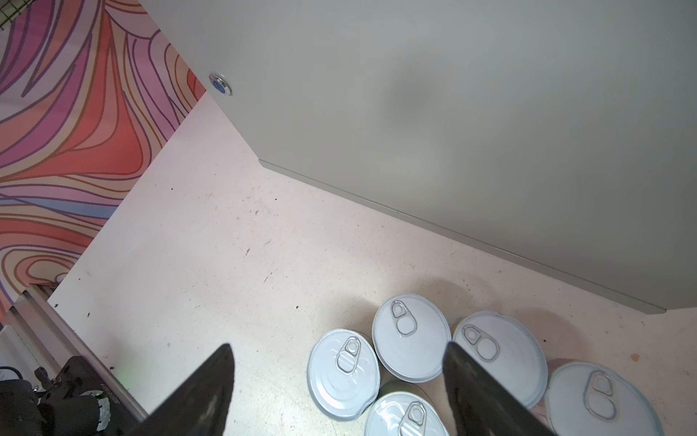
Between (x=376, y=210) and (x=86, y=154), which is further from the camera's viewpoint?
(x=86, y=154)

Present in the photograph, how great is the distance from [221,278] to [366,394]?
0.264 meters

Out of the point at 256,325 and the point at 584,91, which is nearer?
the point at 584,91

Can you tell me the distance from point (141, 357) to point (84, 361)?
95mm

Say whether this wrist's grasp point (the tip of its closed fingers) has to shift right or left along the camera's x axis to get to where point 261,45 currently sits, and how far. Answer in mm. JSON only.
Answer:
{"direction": "left", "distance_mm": 58}

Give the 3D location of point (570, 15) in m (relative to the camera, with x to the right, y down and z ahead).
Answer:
(0.100, -0.080, 0.103)

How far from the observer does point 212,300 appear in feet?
1.216

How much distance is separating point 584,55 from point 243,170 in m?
0.448

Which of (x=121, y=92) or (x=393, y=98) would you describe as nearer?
(x=393, y=98)

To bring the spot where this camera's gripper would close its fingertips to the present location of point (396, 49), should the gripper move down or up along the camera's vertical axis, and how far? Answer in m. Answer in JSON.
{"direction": "up", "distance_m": 0.148}

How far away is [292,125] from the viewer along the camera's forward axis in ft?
0.936

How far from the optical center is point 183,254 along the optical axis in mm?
416

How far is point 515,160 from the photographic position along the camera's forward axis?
177mm

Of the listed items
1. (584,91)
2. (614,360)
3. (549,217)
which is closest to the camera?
(584,91)

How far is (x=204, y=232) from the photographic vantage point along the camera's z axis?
1.392 feet

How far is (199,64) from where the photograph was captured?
26.8 cm

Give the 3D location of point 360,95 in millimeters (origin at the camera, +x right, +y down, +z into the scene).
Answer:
(21, -92, 196)

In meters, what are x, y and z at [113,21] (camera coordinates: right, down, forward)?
(-0.413, -0.346, 0.459)

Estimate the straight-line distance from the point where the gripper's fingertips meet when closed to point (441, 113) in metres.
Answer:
0.164

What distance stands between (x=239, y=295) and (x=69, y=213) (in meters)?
0.428

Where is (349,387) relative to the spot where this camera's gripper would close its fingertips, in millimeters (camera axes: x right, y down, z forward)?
(16, 104, 142)

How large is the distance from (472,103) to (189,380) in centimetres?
19.4

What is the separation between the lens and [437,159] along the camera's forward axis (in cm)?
21.6

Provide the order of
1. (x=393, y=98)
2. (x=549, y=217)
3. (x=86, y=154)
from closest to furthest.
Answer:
1. (x=393, y=98)
2. (x=549, y=217)
3. (x=86, y=154)

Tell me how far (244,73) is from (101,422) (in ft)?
1.465

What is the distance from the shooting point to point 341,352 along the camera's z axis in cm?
24.9

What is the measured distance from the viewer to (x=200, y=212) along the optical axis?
44.4cm
